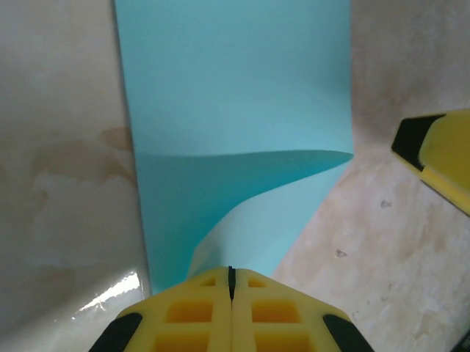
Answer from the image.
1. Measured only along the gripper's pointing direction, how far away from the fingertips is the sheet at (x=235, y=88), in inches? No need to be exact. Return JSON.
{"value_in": 2}
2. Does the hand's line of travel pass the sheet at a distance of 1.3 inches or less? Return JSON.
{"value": false}
